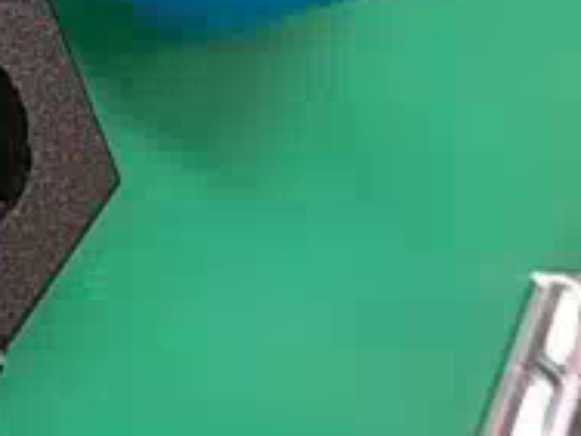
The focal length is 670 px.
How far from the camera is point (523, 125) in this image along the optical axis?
0.499m

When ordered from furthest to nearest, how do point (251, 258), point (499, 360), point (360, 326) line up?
point (499, 360)
point (360, 326)
point (251, 258)

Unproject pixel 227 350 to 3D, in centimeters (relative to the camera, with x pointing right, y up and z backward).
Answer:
(-2.9, -6.2, -30.4)

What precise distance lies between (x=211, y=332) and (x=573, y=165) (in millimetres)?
390

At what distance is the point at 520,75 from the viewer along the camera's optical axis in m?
0.494

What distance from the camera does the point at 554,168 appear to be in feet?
1.767

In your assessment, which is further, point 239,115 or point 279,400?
point 279,400

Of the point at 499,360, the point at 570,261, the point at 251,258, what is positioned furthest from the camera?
the point at 570,261

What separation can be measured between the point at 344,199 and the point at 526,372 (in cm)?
21.2

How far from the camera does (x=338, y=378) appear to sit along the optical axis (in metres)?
0.360

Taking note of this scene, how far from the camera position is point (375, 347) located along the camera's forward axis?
383 millimetres

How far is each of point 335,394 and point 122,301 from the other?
0.146m

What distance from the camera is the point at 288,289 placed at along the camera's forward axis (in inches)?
13.06

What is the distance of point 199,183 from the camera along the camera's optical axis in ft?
0.955

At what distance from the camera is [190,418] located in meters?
0.288

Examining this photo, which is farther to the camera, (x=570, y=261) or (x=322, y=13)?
(x=570, y=261)

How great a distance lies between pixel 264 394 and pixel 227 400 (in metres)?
0.023

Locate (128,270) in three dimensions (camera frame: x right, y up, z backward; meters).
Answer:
(-0.065, -0.021, -0.266)

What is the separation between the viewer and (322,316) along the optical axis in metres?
0.350

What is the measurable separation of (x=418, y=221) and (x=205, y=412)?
0.604 ft

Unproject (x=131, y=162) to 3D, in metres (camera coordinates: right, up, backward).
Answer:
(-0.063, 0.022, -0.267)

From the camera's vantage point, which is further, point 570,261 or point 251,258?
point 570,261

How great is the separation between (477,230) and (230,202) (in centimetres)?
21.9
